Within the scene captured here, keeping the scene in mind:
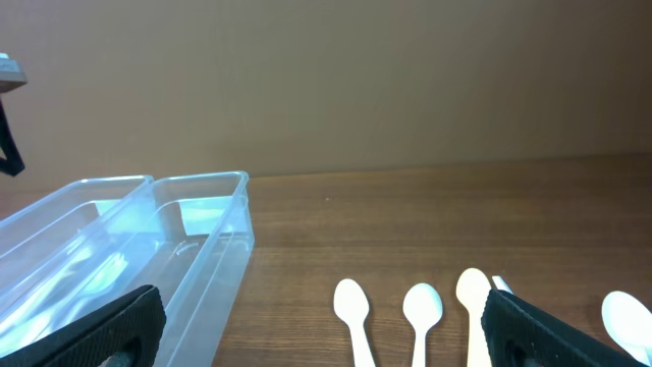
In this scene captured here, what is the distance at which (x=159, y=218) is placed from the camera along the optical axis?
44.5cm

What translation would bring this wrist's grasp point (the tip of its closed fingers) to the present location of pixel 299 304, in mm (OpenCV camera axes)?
(-25, 91, 246)

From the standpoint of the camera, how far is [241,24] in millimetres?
532

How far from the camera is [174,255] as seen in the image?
439 millimetres

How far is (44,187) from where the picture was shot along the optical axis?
0.721 m

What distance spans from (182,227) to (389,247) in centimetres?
28.3

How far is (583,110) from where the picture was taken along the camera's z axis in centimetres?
54.7

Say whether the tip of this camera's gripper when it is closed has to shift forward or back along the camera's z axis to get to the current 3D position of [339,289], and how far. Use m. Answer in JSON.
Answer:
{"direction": "forward", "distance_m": 0.245}

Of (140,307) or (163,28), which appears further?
(163,28)

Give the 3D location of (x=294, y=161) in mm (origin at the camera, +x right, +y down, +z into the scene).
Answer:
(-54, -40, 638)

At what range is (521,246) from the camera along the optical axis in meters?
0.386

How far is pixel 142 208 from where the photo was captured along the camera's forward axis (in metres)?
0.414

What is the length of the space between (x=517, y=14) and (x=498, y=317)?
55.4cm

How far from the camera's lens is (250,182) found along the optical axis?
2.066 ft

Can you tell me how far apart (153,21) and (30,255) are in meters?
0.389

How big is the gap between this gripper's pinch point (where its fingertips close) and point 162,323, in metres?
0.047

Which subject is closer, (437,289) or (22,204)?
(437,289)

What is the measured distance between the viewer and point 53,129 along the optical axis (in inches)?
25.69

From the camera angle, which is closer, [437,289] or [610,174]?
[437,289]

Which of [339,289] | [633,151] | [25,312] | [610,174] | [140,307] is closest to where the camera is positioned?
[140,307]

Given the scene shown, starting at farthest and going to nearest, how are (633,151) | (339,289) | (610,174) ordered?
1. (633,151)
2. (610,174)
3. (339,289)

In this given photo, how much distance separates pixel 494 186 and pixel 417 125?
16.2cm

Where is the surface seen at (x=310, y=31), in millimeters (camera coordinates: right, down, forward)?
(-21, -242, 527)

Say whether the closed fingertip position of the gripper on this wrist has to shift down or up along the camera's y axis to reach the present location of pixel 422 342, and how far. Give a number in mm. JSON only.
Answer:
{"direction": "down", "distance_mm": 103}

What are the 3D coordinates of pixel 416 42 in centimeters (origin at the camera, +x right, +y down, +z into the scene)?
(14.8, -22.2, 52.2)

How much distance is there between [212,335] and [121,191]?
0.273 m

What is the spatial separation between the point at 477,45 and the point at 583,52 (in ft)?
0.532
